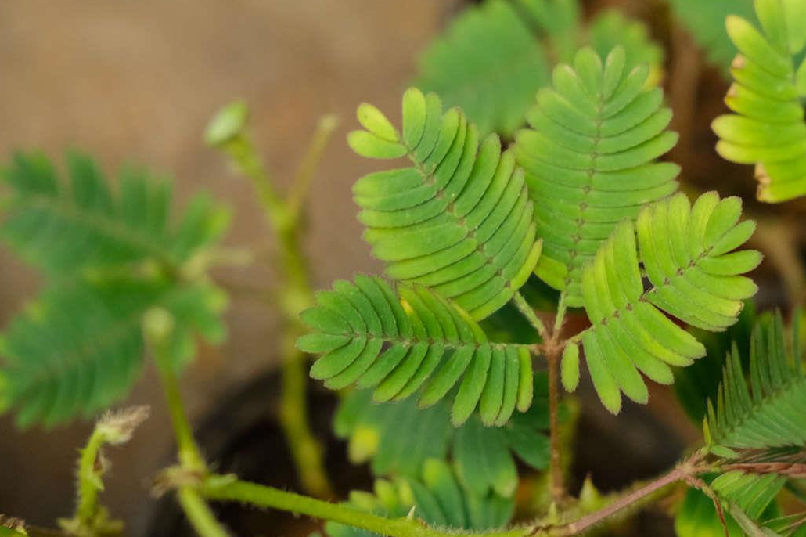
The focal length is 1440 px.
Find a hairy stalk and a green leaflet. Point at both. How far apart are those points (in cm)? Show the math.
Hairy stalk: pixel (436, 534), depth ~ 20.5 cm
Green leaflet: pixel (591, 160), depth ~ 21.6 cm
Difference in the image plane ~ 5.8 cm
Depth difference = 21.6 - 20.5 = 1.1 cm
Distance = sqrt(difference in the image plane**2 + depth difference**2) = sqrt(5.8**2 + 1.1**2) = 5.9 cm
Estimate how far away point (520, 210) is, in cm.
21.1
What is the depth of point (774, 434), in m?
0.21
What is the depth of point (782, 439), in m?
0.21
